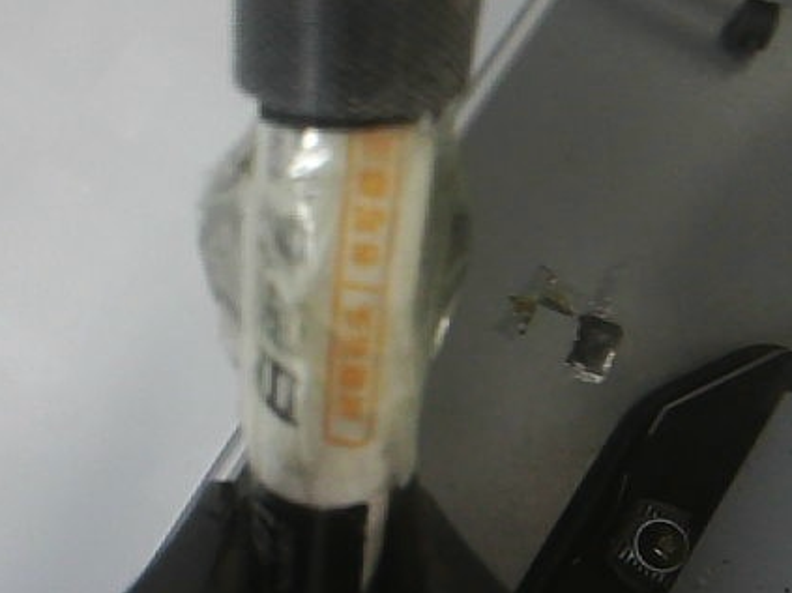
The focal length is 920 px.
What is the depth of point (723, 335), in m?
1.03
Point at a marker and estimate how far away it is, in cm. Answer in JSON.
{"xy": [328, 365], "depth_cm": 9.1}
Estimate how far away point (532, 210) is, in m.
1.07
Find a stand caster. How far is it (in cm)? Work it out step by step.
Location: (744, 21)
Endpoints: (729, 18), (771, 39)
Size in pixels = √((771 - 729)² + (39 - 18)²) = 47 px
True size ≈ 5.4 cm
Depth = focal length · true size / size in pixels = 920 · 5.4 / 47 = 105.7 cm
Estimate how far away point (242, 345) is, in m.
0.10
